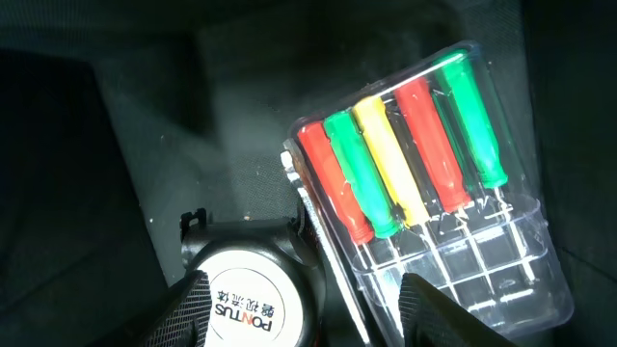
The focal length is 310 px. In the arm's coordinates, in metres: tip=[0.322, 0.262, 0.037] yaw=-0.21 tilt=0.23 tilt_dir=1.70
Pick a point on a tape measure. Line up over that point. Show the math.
Tape measure: at (241, 299)
Spot straight below the gripper: (307, 266)
Gap right in the picture ≈ -0.023 m
Gap up in the picture ≈ -0.011 m
Picture right, in the arm's axes = (cos(yaw), sin(yaw)) = (cos(-0.21), sin(-0.21)) = (0.978, -0.208)
Picture up, in the arm's axes = (-sin(yaw), cos(yaw)) = (0.208, 0.978)
Move = gap right · picture right + gap up · picture up = -0.023 · (0.978, -0.208) + (-0.011) · (0.208, 0.978) = (-0.025, -0.006) m
Target = tip + move = (0.322, 0.262) + (-0.025, -0.006) = (0.297, 0.256) m
Length of the move = √((-0.025)² + (-0.006)²) = 0.026 m
Lined up before moving (within 0.02 m)? 0.026 ≥ 0.02, so no
